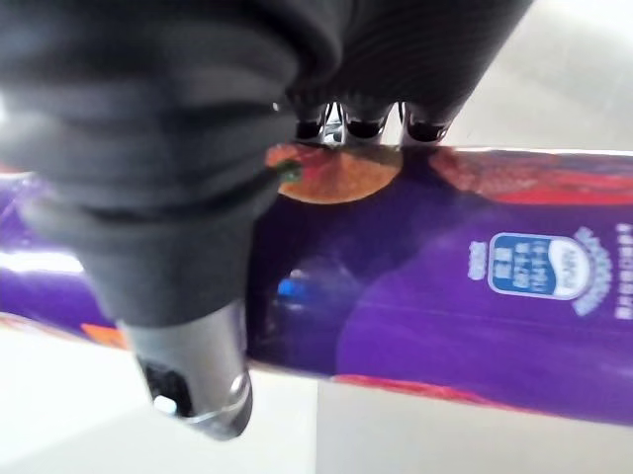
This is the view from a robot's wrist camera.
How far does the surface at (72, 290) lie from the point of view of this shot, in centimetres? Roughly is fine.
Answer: Around 9 centimeters.
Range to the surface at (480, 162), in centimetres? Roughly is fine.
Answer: About 9 centimeters from the camera.
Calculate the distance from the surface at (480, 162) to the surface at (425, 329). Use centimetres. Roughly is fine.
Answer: Around 5 centimeters.
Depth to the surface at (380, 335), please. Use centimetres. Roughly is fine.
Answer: I'd say 8 centimeters.
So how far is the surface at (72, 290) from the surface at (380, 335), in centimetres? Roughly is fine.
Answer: Around 9 centimeters, point to point.
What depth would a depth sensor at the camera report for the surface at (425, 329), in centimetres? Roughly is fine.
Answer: Around 7 centimeters.
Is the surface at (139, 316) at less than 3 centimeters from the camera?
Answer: No
